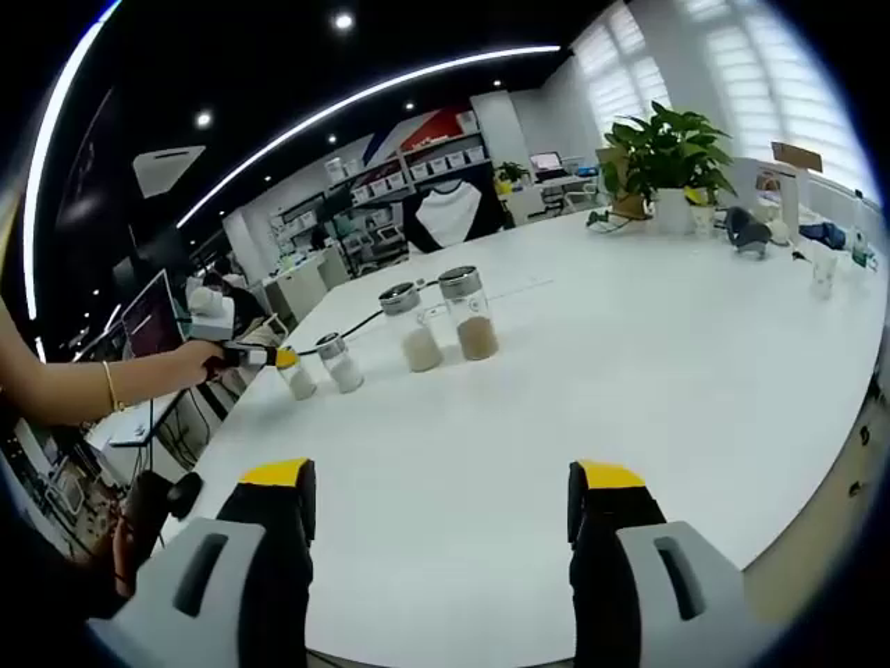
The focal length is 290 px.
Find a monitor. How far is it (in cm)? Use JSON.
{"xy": [543, 160], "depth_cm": 278.8}
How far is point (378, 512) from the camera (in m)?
0.239
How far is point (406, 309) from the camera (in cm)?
39.4
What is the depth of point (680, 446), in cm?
18.1
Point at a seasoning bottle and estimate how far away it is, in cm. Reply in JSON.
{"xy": [459, 284], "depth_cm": 37.0}
